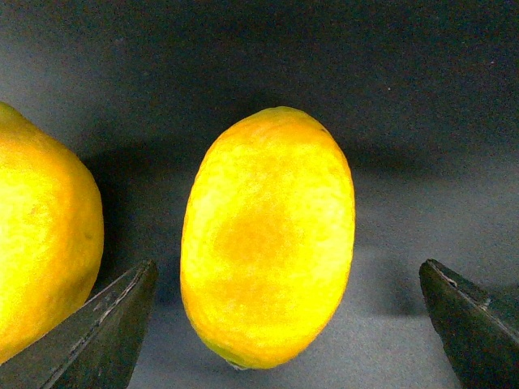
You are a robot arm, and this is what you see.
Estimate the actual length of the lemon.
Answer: about 2.9 inches
